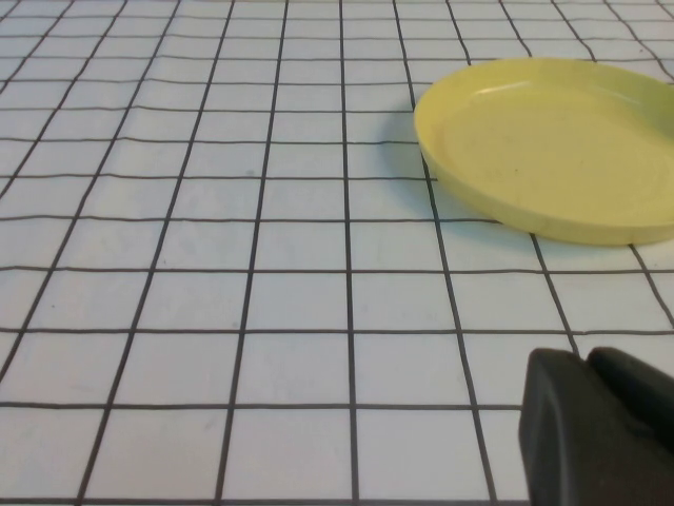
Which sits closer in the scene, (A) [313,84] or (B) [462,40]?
(A) [313,84]

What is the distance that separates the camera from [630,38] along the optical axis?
493mm

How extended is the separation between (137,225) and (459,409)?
18.5cm

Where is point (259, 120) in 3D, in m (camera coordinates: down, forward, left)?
(-0.089, 0.402, 0.046)

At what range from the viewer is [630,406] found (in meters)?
0.089

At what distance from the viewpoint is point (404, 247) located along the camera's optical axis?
313mm

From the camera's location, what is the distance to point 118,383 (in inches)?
9.99

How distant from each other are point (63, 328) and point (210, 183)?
116mm

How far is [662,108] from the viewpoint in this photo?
0.393 meters

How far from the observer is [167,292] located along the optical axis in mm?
290

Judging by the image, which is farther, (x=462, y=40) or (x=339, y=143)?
(x=462, y=40)

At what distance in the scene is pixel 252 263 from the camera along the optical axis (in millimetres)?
305

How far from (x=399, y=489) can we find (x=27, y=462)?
0.132 metres

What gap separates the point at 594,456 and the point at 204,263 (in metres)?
0.249

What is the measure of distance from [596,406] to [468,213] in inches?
9.85

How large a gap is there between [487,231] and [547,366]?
8.85 inches

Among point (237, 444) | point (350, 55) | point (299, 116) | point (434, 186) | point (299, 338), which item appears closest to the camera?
point (237, 444)

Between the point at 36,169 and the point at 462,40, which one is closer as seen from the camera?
the point at 36,169

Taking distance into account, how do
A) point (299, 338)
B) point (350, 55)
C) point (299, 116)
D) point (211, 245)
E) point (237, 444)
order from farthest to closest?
point (350, 55), point (299, 116), point (211, 245), point (299, 338), point (237, 444)

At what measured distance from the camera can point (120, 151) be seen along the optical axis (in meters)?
0.376

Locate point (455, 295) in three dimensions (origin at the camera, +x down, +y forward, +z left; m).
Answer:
(0.016, 0.289, -0.056)

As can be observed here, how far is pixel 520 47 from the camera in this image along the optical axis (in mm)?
481

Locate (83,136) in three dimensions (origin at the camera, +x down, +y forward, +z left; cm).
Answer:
(-7.5, 38.8, 15.1)
